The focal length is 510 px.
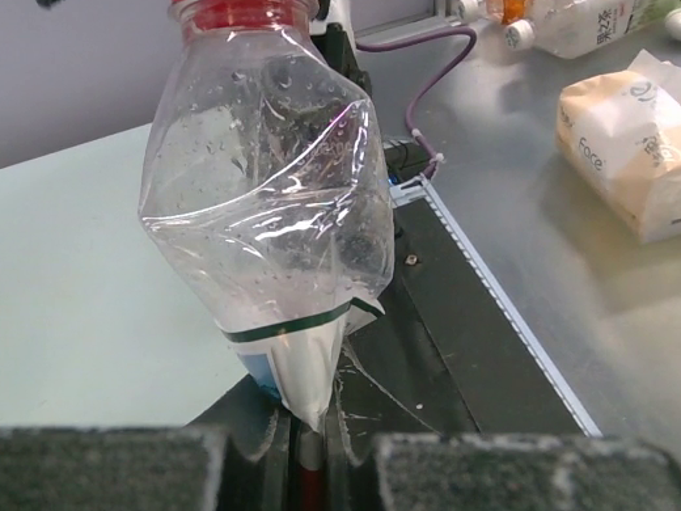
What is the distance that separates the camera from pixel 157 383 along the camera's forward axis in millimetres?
386

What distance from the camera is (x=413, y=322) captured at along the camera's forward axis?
390 mm

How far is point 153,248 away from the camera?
19.45 inches

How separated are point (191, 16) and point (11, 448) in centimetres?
9.7

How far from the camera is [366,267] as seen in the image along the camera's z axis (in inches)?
4.03

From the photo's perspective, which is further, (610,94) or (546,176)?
(546,176)

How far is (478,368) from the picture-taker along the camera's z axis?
35.6cm

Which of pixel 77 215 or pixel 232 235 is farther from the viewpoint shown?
pixel 77 215

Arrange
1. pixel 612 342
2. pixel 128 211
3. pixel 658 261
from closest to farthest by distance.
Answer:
1. pixel 612 342
2. pixel 658 261
3. pixel 128 211

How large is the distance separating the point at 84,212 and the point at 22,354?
182mm

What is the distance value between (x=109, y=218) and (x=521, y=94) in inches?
18.54

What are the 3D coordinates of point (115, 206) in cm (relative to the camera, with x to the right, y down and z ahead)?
(-24.5, -5.4, 54.8)

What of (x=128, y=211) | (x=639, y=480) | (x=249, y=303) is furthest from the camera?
(x=128, y=211)

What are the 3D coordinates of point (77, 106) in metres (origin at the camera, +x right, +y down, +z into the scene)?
(-0.352, -0.199, 0.674)

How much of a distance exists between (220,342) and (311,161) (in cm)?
33.5

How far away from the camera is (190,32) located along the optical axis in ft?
0.350

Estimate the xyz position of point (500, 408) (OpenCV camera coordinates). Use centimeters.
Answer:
(10.5, 10.0, 33.5)

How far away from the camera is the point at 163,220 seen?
9.2cm

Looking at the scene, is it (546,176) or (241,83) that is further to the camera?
(546,176)

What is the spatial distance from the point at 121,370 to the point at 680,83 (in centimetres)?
48.2

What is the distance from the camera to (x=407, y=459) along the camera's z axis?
3.3 cm

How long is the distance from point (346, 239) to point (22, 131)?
734 mm

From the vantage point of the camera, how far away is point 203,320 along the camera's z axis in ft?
1.392
